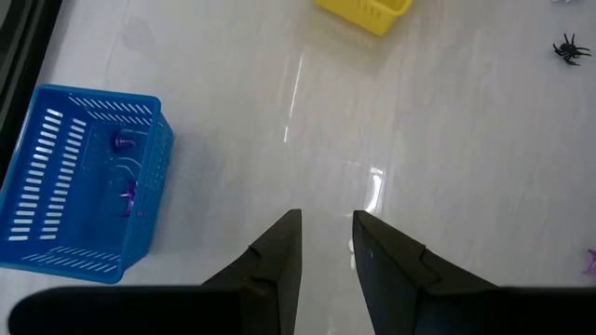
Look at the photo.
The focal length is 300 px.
Operator: Estimate depth: the white bench near (x=447, y=140).
1) 0.201 meters 2) 0.292 meters 3) 0.138 meters
Robot: 2
Operator: What depth does the camera see the surface at (x=535, y=148) at?
1) 0.481 meters 2) 0.287 meters 3) 0.805 meters
Robot: 2
Operator: how about the surface at (x=223, y=70), is it farther than 0.8 meters from the camera
1) No 2) Yes
Robot: 1
Operator: What's the depth of the surface at (x=207, y=91) in this frame?
1) 0.659 meters 2) 2.975 meters 3) 0.310 meters 4) 1.400 meters
Robot: 3
Operator: Less than 0.19 meters between the lens and the surface at (x=330, y=150)?
1) No 2) Yes
Robot: 1
